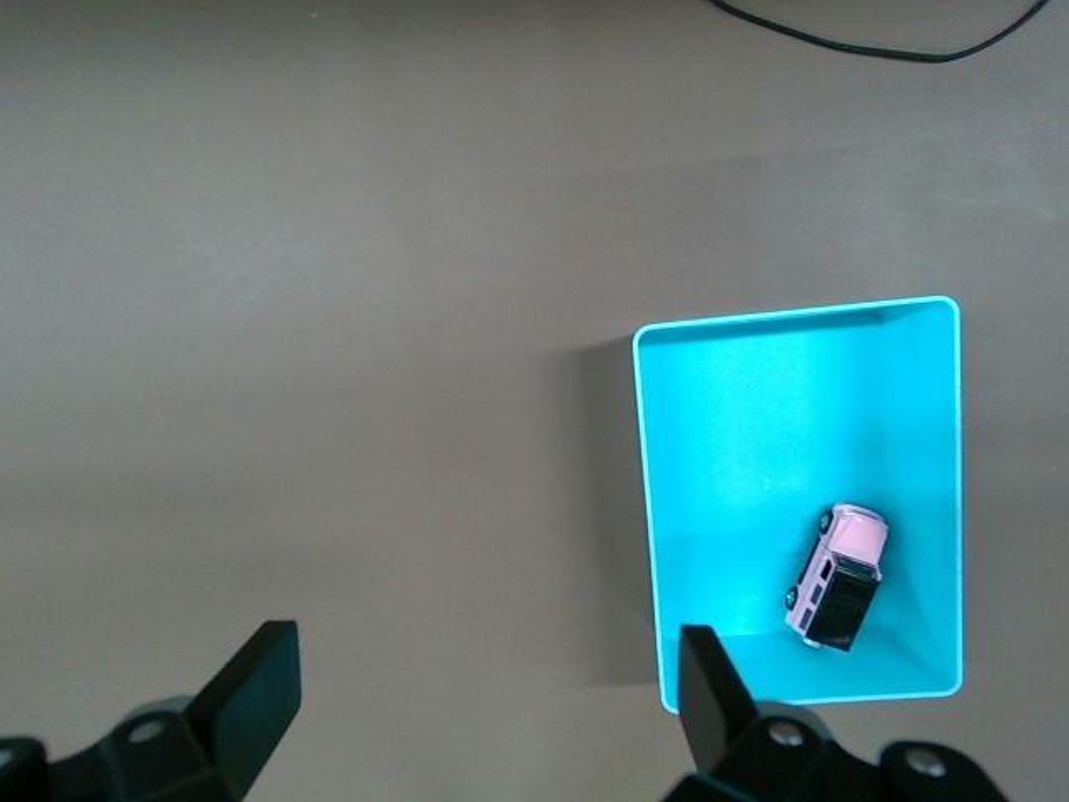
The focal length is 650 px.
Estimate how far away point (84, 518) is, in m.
0.64
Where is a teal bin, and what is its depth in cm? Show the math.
Pixel: (777, 416)
Edge pixels: (795, 311), (817, 701)
Size in the image = √((817 − 795)² + (701 − 311)²) = 391 px
Actual size ≈ 33.1 cm
Depth = focal length × actual size / size in the image = 650 × 33.1 / 391 = 55.0 cm
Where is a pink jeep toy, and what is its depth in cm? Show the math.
Pixel: (829, 600)
Edge pixels: (808, 643), (867, 510)
Size in the image = √((867 − 808)² + (643 − 510)²) = 145 px
Actual size ≈ 12.8 cm
Depth = focal length × actual size / size in the image = 650 × 12.8 / 145 = 57.4 cm
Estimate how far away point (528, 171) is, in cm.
56.9
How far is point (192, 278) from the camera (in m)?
0.60
